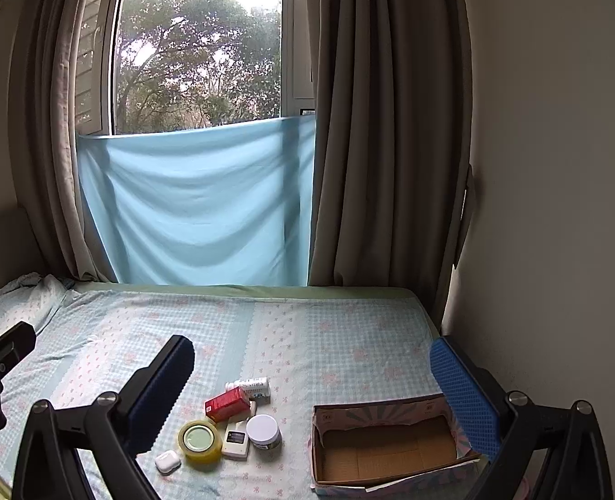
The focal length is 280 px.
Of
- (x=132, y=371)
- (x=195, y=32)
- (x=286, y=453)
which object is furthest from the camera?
(x=195, y=32)

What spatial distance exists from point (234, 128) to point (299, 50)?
0.42 meters

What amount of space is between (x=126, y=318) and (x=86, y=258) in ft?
1.50

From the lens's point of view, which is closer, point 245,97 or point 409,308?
point 409,308

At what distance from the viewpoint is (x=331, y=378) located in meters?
0.66

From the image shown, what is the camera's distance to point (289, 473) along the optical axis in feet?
1.40

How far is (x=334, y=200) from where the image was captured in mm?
935

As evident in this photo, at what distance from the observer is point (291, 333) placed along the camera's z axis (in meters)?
0.82

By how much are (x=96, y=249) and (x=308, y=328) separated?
3.805 ft

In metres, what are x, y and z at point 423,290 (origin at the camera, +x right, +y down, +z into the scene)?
(0.467, 0.163, 1.045)

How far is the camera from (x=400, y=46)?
704 millimetres

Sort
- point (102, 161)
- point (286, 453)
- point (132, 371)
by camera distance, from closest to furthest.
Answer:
point (286, 453) → point (132, 371) → point (102, 161)

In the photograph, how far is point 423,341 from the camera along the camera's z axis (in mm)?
751

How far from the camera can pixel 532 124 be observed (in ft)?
1.59

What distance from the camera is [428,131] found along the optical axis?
0.83 m

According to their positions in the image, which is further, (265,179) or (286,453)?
(265,179)

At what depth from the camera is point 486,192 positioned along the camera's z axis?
753 millimetres

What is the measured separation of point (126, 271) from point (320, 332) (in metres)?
1.13

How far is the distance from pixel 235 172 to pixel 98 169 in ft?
2.45

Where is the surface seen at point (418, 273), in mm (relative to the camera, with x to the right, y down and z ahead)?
(443, 91, 1054)

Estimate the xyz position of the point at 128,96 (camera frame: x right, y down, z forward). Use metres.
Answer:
(-0.842, -0.732, 0.966)

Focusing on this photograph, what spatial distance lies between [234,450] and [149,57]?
4.903 feet

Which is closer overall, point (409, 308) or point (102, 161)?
point (409, 308)
